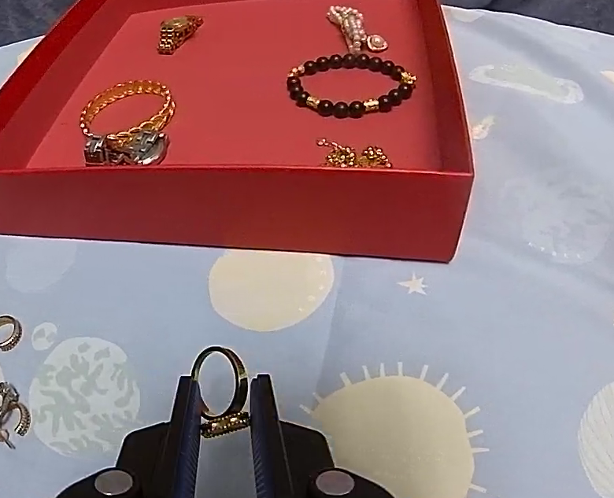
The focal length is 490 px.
* **far object point column 181, row 397 vs point column 490, row 356:** Point column 490, row 356
* **farther from camera (point column 216, row 445 vs the red tray at column 223, row 212):** The red tray at column 223, row 212
* **point column 268, row 216 camera range:** 18 cm
